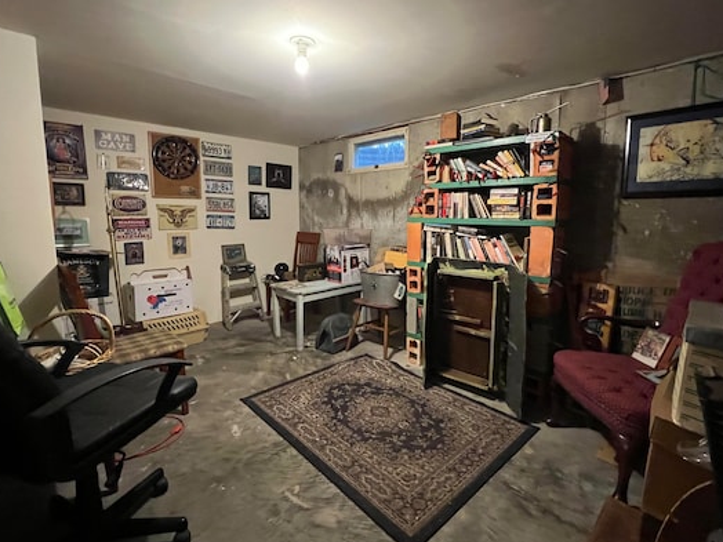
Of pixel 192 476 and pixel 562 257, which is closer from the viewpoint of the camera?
pixel 192 476

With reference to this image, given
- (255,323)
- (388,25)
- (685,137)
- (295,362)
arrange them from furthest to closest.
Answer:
(255,323)
(295,362)
(685,137)
(388,25)

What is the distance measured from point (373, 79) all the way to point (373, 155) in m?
1.48

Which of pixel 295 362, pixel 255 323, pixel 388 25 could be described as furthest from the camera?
pixel 255 323

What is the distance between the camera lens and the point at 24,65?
1865mm

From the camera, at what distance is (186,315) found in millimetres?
3610

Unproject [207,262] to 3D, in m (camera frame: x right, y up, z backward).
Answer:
(-1.80, 0.12, -4.11)

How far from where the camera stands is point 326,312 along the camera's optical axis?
4435 millimetres

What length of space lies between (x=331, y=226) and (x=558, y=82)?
283 centimetres

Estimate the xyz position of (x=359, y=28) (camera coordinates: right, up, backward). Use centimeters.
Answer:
(-1, 122, -164)

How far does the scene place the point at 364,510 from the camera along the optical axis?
1.57 m

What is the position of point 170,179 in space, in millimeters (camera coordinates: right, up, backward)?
(-2046, 996, -3717)

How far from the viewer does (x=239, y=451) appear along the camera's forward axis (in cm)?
198

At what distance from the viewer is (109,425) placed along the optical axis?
1193 mm

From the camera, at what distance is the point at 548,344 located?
232 centimetres

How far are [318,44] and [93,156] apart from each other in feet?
9.01

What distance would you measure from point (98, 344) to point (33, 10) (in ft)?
5.86

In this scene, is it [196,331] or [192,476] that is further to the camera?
[196,331]

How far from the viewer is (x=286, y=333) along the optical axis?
3887mm

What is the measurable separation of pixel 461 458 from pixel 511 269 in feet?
3.84

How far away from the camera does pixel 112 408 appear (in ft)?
4.30

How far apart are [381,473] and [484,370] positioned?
3.76ft

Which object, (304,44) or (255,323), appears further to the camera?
(255,323)
